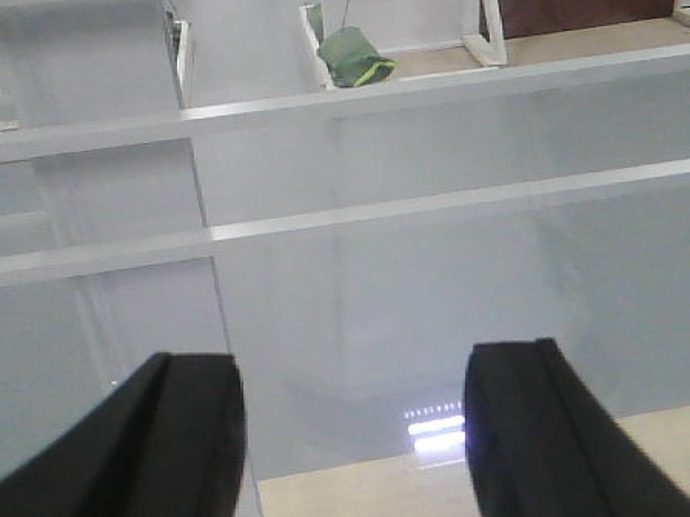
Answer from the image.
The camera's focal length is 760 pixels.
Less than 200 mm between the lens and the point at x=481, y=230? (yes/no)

no

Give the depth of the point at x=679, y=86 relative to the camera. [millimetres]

395 mm

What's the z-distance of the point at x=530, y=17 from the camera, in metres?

0.364 m

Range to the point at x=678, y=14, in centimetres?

37.3 cm

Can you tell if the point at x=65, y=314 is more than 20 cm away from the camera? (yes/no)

yes

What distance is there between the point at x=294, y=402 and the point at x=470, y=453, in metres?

0.392 m

